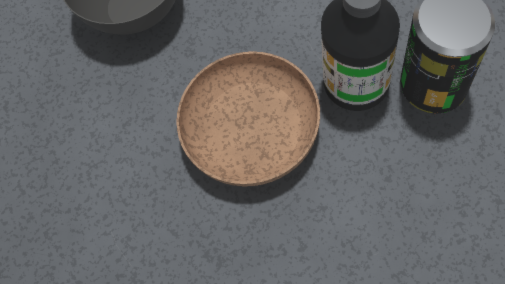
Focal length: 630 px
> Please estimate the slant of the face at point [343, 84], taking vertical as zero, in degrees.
0 degrees
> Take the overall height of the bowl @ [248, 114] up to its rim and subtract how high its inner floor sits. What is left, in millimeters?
29 mm
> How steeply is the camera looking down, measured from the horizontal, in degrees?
68 degrees
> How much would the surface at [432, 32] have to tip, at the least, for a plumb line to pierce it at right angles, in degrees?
1 degree
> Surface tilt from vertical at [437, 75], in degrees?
0 degrees
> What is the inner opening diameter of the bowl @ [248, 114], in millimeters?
126 mm
